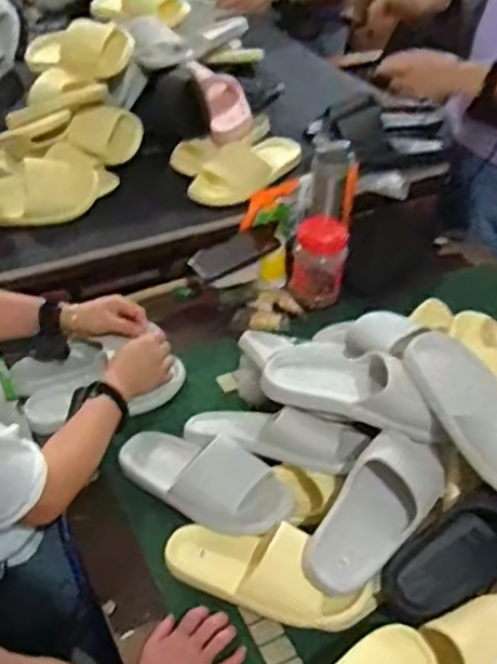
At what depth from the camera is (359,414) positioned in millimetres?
855

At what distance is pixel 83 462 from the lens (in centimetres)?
82.9

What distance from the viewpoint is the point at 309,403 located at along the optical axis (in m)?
0.873

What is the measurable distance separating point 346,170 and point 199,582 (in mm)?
760

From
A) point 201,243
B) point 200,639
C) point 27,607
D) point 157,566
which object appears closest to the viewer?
point 200,639

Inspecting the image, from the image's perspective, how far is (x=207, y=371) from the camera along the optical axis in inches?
42.75

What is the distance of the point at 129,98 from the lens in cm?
135.0

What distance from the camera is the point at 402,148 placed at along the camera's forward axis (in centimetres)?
140.8

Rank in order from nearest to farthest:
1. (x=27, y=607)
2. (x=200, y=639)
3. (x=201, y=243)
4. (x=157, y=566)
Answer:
(x=200, y=639) → (x=157, y=566) → (x=27, y=607) → (x=201, y=243)

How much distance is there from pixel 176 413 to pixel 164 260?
0.322 m

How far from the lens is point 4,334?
1036 millimetres

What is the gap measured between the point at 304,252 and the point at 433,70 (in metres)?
0.424

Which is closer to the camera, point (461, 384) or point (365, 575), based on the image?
point (365, 575)

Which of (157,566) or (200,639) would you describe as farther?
(157,566)

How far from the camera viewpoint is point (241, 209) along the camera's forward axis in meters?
1.279

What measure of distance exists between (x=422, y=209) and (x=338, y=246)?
22.5 centimetres

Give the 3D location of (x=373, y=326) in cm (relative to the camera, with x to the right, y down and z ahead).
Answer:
(17.9, 0.1, 101.5)

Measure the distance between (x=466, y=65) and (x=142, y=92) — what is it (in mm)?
578

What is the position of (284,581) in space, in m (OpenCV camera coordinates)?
(0.043, 0.294, 0.750)

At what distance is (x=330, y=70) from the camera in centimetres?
147.2

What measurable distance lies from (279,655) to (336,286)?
0.693 meters

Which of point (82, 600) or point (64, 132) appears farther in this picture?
point (64, 132)

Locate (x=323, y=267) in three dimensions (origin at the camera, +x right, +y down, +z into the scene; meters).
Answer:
(0.124, -0.095, 1.197)
